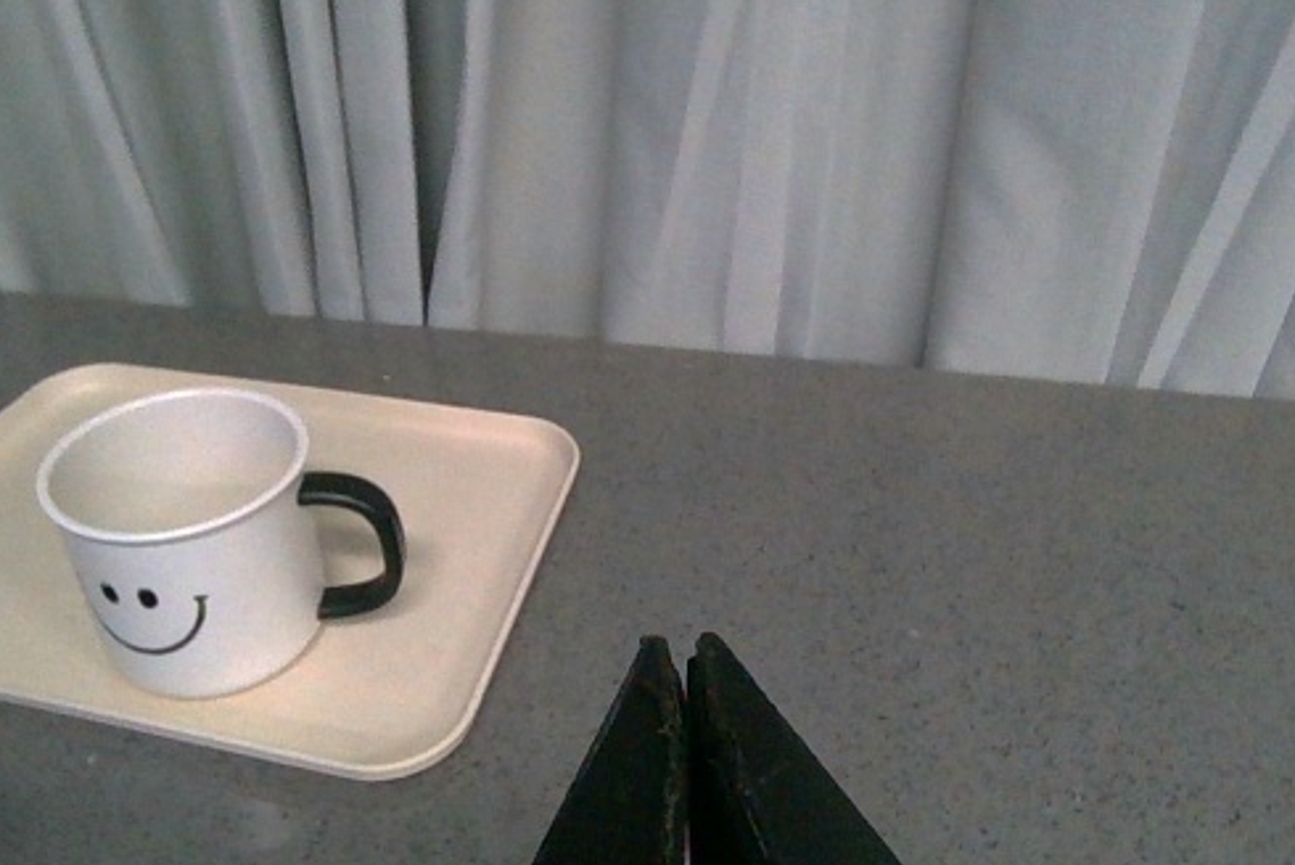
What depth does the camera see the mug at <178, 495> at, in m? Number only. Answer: 0.439
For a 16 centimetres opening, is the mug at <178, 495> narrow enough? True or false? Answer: true
